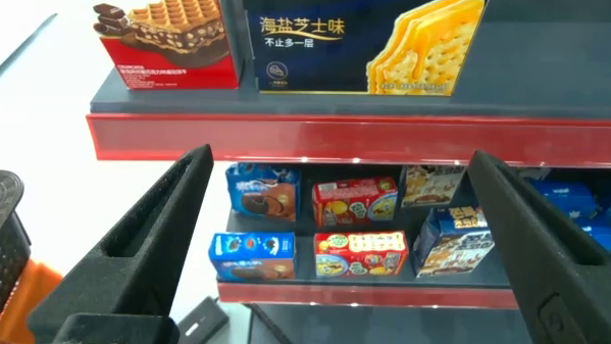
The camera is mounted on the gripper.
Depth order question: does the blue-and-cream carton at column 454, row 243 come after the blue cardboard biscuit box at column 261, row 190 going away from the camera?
no
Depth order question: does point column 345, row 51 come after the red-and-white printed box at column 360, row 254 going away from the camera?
no
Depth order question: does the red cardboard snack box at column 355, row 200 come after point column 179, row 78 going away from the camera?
yes
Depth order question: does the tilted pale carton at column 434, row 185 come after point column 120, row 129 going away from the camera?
yes
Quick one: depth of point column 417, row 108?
24.0 centimeters
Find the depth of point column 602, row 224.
49.0 centimeters
